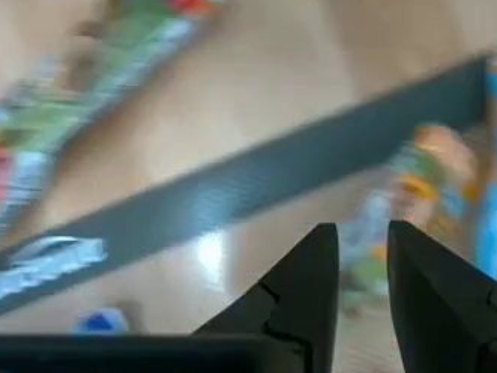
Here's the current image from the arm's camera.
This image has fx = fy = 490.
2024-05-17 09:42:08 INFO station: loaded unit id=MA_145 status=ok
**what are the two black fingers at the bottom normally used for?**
gripping and picking things up

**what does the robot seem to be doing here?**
reaching for a colorful item

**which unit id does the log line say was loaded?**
the log line says unit MA_145 was loaded.

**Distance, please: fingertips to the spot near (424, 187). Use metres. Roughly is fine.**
The fingertips are 0.05 m from the spot near (424, 187).

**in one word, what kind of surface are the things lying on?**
tabletop

